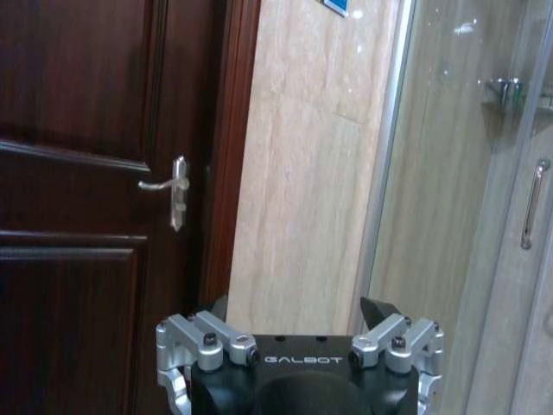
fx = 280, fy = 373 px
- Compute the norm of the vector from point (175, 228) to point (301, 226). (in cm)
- about 33.6cm
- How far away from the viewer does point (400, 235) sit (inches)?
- about 34.7in
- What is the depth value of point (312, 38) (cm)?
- about 73.7cm
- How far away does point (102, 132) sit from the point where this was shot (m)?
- about 0.603m
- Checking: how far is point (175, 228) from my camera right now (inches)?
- about 27.5in
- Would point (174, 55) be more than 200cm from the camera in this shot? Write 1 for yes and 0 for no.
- 0
